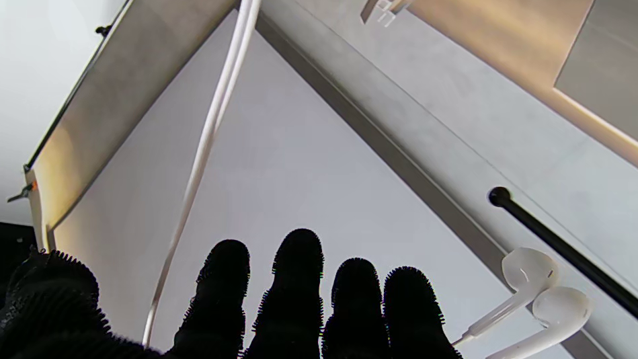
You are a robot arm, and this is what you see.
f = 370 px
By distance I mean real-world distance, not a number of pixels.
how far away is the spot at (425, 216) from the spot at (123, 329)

63.1 cm

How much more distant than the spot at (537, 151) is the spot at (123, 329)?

25.2 cm

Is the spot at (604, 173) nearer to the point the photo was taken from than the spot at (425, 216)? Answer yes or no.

yes

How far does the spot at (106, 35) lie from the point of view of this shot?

96.5 cm

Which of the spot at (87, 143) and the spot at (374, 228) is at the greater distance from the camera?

the spot at (87, 143)

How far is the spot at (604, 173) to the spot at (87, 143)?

109.9 cm

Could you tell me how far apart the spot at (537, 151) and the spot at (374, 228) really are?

21.0 cm

